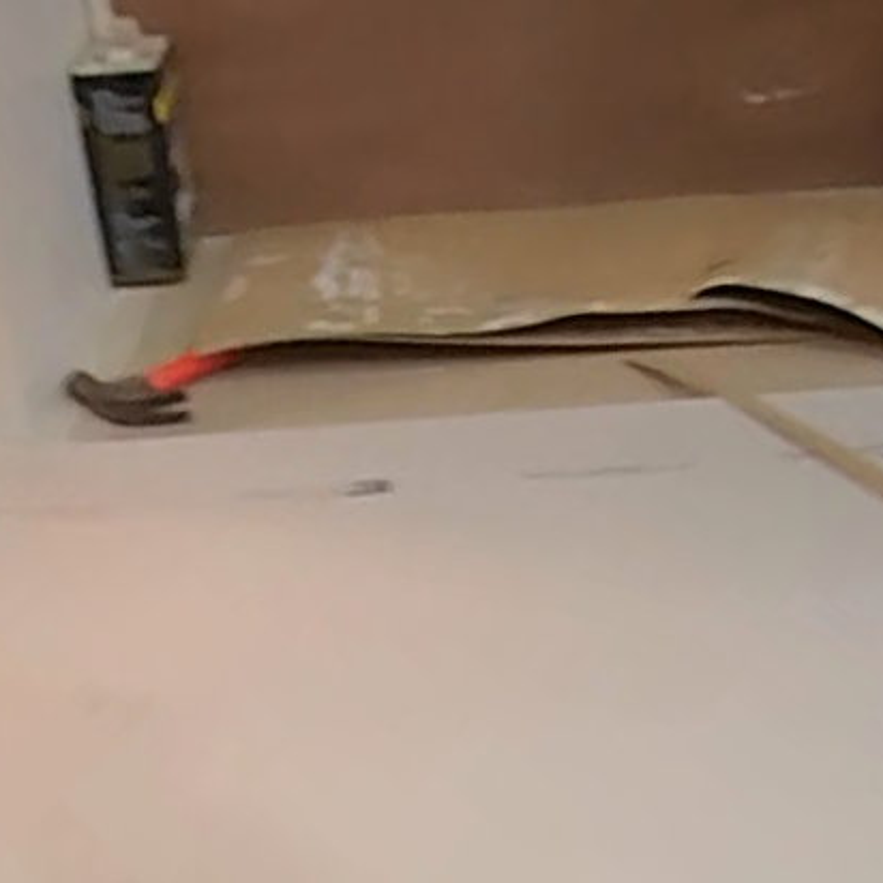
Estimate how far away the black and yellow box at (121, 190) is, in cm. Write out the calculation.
Edges: (115, 71), (147, 285)
Real size: about 23.6 cm
Size in pixels = sqrt((147 - 115)^2 + (285 - 71)^2) = 216 px
Focal length: about 1230 px
Depth = focal length * real size / size in pixels = 1230 * 23.6 / 216 = 134.4 cm
